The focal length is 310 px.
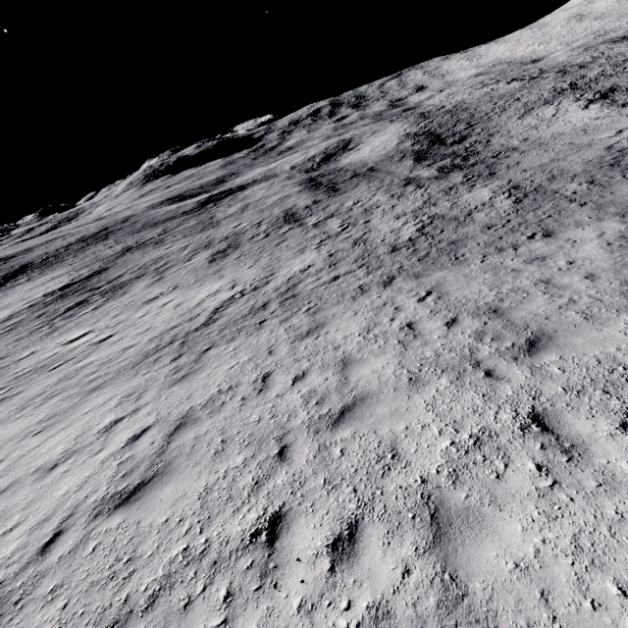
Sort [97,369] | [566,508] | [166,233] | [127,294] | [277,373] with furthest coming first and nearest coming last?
[166,233] → [127,294] → [97,369] → [277,373] → [566,508]

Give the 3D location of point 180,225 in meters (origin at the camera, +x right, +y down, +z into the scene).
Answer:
(-18.41, -12.21, 43.16)

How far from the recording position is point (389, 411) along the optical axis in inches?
227

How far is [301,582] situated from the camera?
3572mm

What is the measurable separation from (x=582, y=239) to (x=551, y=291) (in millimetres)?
4911

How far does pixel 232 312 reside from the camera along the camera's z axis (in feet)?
46.4

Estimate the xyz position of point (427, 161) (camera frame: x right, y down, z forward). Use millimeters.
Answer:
(12858, -17312, 35625)

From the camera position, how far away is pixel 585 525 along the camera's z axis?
3285 millimetres

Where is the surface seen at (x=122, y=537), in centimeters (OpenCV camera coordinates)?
(-301, 350, 492)

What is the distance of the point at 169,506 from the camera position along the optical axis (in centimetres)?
521

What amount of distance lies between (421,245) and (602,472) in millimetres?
12730

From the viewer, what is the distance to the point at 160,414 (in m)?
8.05

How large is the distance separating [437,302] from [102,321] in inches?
772

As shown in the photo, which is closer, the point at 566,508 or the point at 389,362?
the point at 566,508

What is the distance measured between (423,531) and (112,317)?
21260 millimetres

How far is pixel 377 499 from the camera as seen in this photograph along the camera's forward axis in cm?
425

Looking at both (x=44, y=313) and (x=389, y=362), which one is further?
(x=44, y=313)

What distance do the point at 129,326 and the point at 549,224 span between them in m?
21.0

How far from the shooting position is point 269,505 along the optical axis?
183 inches

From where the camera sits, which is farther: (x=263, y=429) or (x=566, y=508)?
(x=263, y=429)

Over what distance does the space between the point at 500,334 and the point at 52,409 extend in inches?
539

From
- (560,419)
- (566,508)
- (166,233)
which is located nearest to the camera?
(566,508)

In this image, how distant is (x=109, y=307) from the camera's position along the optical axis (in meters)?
21.8
